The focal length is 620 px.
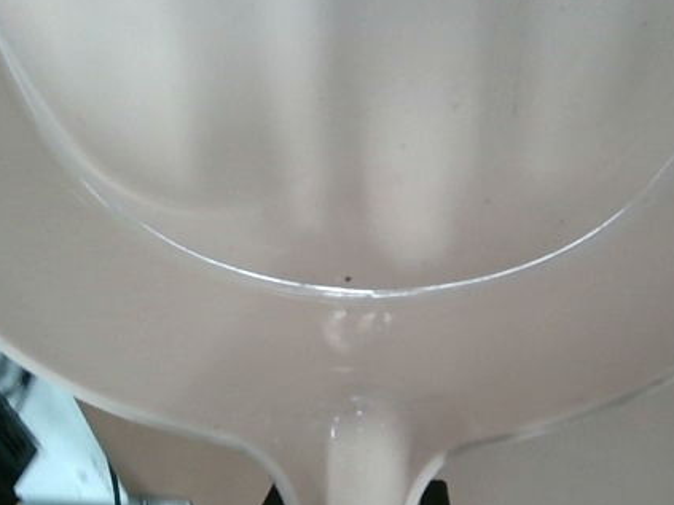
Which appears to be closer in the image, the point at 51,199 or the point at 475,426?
the point at 475,426

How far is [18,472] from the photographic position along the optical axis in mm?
637

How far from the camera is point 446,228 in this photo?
17.1cm

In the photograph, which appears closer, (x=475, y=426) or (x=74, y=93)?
(x=475, y=426)

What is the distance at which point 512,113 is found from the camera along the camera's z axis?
161 mm

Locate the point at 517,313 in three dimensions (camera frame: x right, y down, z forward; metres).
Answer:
(0.048, 0.016, 0.161)

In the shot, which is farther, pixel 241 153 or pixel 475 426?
pixel 241 153

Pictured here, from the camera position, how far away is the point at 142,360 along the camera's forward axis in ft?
0.488

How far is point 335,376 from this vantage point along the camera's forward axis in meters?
0.158

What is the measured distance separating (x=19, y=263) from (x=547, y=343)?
0.128 metres

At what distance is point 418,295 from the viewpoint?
0.175 metres

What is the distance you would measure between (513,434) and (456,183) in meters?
0.069

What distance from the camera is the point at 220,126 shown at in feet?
0.571

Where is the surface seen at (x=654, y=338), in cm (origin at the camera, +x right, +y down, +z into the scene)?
(7.2, 1.9, 13.3)

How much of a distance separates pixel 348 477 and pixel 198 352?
0.050 metres

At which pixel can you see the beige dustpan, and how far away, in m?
(362,105), 0.167 m

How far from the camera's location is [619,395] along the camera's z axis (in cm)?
12.9
